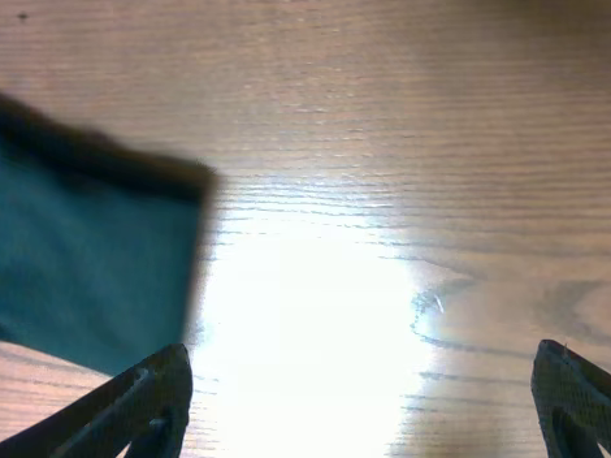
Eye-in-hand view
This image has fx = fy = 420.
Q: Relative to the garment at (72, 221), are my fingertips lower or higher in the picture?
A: lower
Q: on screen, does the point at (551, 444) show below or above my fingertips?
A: below
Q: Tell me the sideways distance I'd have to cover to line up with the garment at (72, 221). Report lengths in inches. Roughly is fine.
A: 7 left
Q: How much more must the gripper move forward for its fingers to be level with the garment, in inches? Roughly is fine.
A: 7
